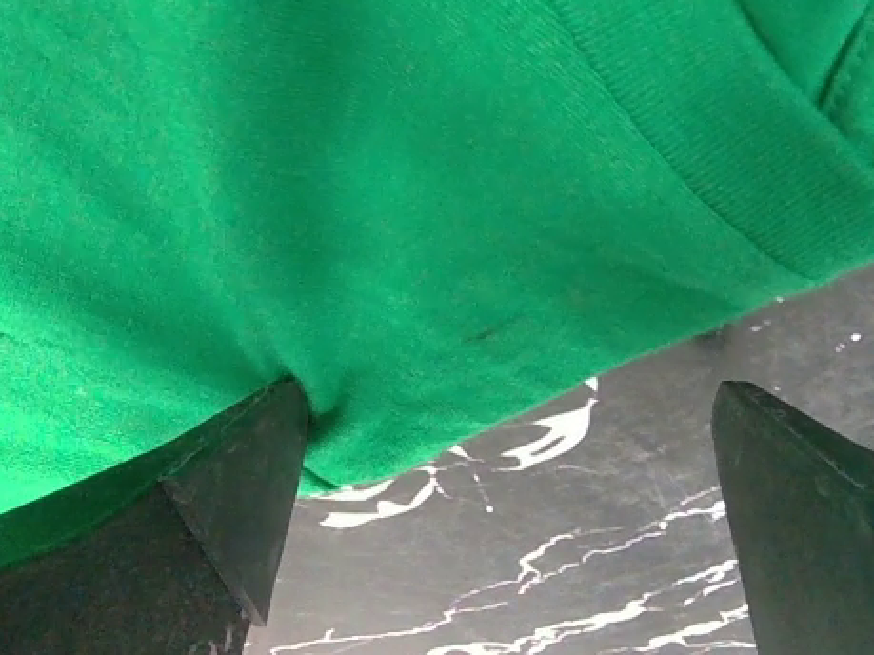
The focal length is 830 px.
Quick one: lateral offset from the jaws to the fabric at 385,111, in meters? Answer in a sentence.
=> With respect to the gripper tips, the lateral displacement of the fabric at 385,111 is 0.015m to the left.
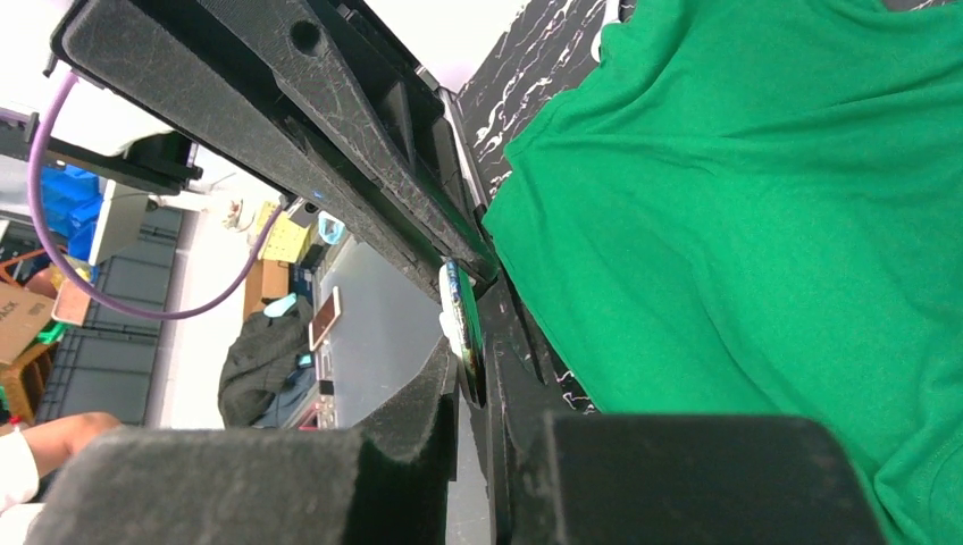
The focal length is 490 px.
Quick one: lateral offset from the jaws to the green garment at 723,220, in meters? Answer in a sentence.
=> With respect to the gripper tips, the lateral displacement of the green garment is 0.194m to the right.
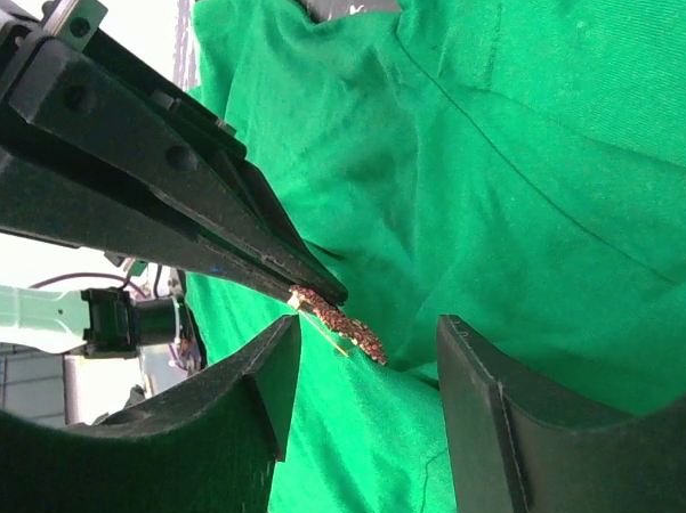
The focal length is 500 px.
Quick one: lateral offset from the jaws to the green garment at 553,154, in meters? Answer in a sentence.
=> With respect to the gripper tips, the lateral displacement of the green garment is 0.058m to the right.
